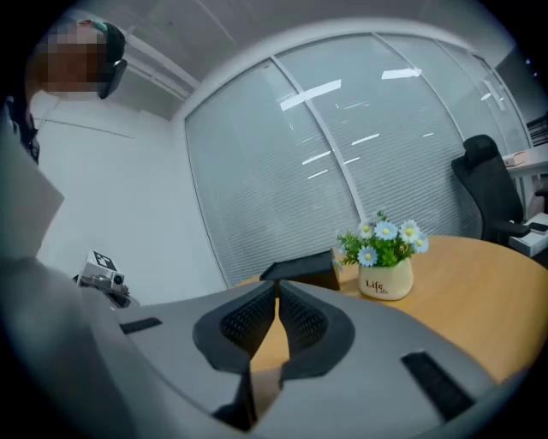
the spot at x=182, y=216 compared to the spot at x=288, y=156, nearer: the spot at x=288, y=156
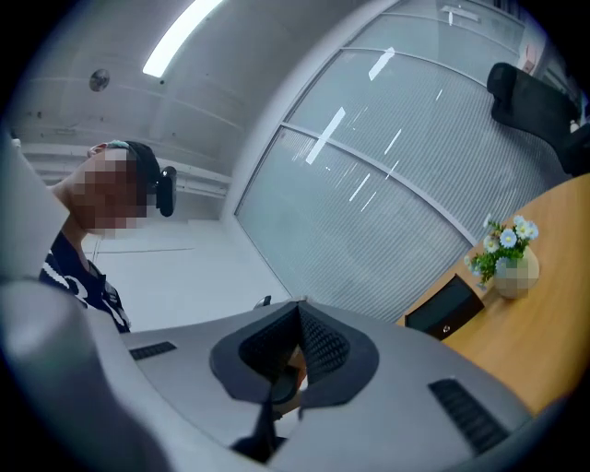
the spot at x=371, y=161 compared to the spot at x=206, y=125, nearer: the spot at x=371, y=161
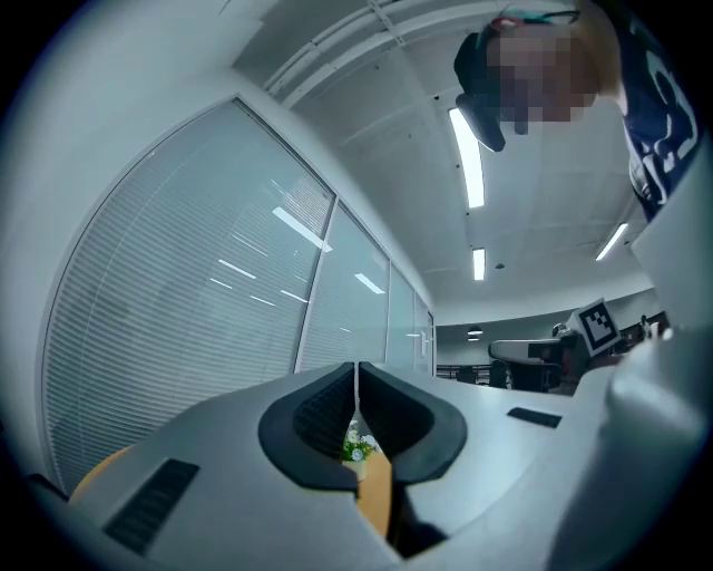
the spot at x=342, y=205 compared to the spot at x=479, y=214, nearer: the spot at x=342, y=205
